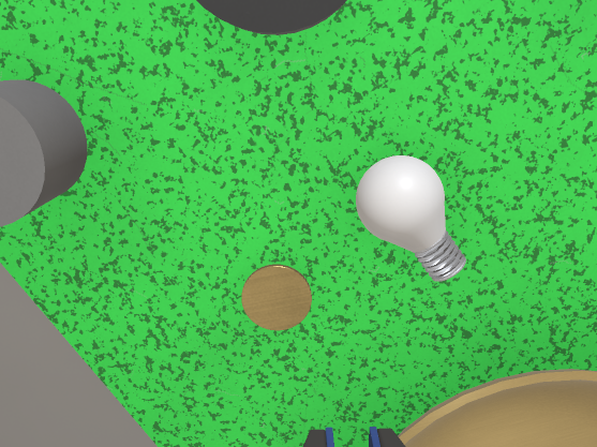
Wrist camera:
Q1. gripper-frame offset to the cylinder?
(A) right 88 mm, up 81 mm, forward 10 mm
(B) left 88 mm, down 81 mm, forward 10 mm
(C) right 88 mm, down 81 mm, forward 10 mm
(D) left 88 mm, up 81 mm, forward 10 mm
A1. (D)

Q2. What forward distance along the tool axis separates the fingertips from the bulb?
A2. 13 mm.

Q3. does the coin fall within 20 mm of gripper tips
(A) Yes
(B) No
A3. (B)

